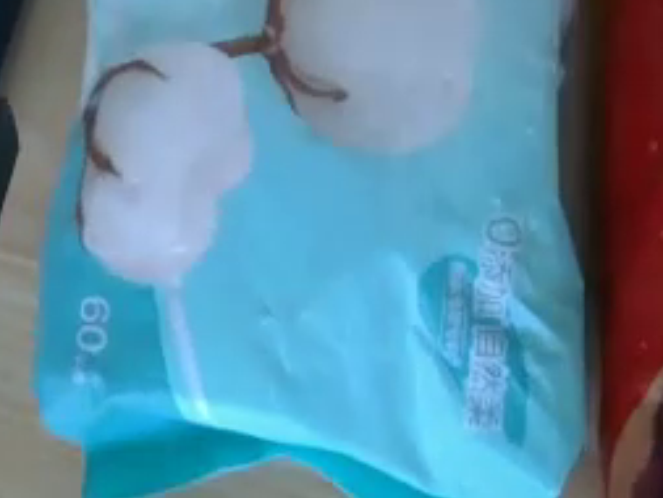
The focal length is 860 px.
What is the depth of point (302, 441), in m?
0.167
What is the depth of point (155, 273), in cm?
17.1
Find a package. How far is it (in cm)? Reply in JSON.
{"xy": [310, 276], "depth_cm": 16.7}
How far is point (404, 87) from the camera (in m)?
0.171
